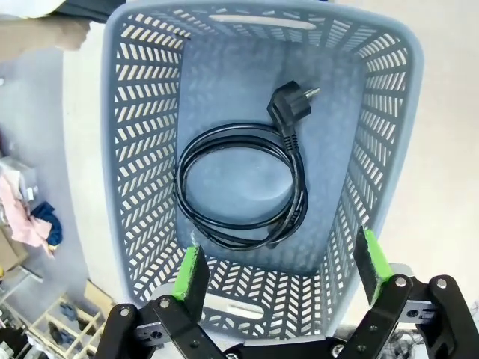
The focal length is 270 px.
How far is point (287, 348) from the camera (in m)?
0.074
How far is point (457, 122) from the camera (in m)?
0.234
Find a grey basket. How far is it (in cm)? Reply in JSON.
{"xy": [191, 66], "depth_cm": 28.3}
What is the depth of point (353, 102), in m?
0.258
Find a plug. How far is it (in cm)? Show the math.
Pixel: (288, 106)
Edge pixels: (267, 106), (301, 118)
Apparent span = √((301 - 267)² + (118 - 106)²) = 36 px
True span ≈ 3.4 cm
Depth = focal length × true span / apparent span = 270 × 3.4 / 36 = 25.5 cm
